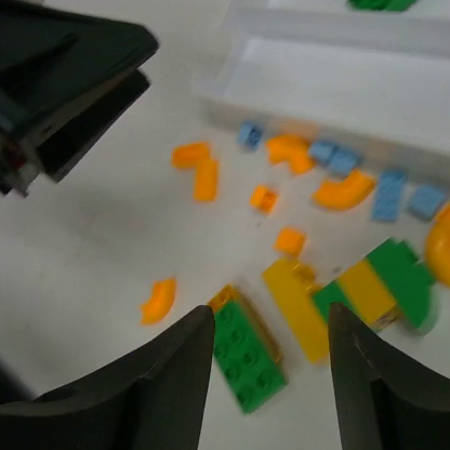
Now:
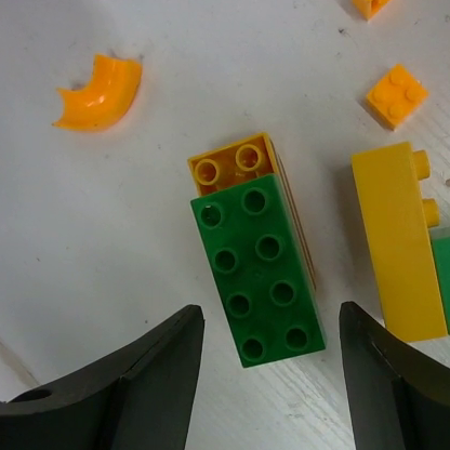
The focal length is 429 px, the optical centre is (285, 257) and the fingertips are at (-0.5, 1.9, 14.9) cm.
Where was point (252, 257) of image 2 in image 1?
[229, 345]
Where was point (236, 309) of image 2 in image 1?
[228, 377]
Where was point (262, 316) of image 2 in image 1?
[241, 376]
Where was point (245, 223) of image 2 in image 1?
[221, 329]
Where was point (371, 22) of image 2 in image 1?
[270, 214]
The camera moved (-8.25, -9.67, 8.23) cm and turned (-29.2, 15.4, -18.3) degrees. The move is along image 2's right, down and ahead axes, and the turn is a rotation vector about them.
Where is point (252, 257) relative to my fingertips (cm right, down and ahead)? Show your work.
Same point in image 1: (229, 345)
Lens distortion: small
Corrected for the turn = (229, 345) rotated by (29.2, -15.4, 18.3) degrees = (108, 75)
Disparity in y = 75 - 257 = -182 px
Pixels from centre = 75 - 257 = -182 px
Depth = (focal length * move down - pixels from centre * move ahead) / disparity = (429 * (-9.67) - (-182) * 8.23) / (-182) = (-4148.43 - (-1497.86)) / (-182) = -2650.57 / (-182) = 14.6 cm
Right of the camera = (x - centre x) * depth / focal length = (252 - 285) * 14.6 / 429 = -1.1 cm
Down from the camera = (y - centre y) * depth / focal length = (257 - 257) * 14.6 / 429 = 0.0 cm
From the fingertips = (right, down, depth) - fingertips = (-1.1, 0.0, 14.6) - (-0.5, 1.9, 14.9) = (-0.6, -1.9, -0.3) cm
If I closed now, would that point be between the fingertips? maybe
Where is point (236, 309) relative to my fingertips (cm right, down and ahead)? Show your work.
Same point in image 1: (228, 377)
Lens distortion: small
Corrected for the turn = (228, 377) rotated by (29.2, -15.4, 18.3) degrees = (100, 110)
Disparity in y = 110 - 309 = -199 px
Pixels from centre = 110 - 257 = -147 px
Depth = (focal length * move down - pixels from centre * move ahead) / disparity = (429 * (-9.67) - (-147) * 8.23) / (-199) = (-4148.43 - (-1209.81)) / (-199) = -2938.62 / (-199) = 14.8 cm
Right of the camera = (x - centre x) * depth / focal length = (236 - 285) * 14.8 / 429 = -1.7 cm
Down from the camera = (y - centre y) * depth / focal length = (309 - 257) * 14.8 / 429 = 1.8 cm
From the fingertips = (right, down, depth) - fingertips = (-1.7, 1.8, 14.8) - (-0.5, 1.9, 14.9) = (-1.2, -0.1, -0.1) cm
If I closed now, would that point be between the fingertips? yes
